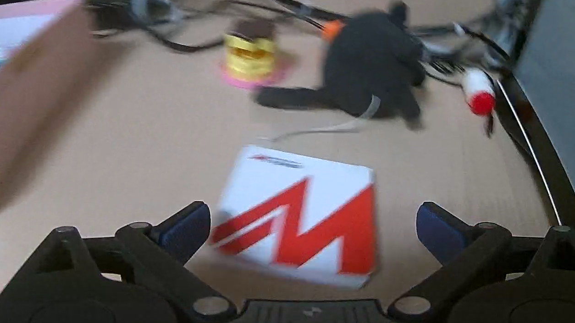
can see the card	Y
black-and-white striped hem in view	N
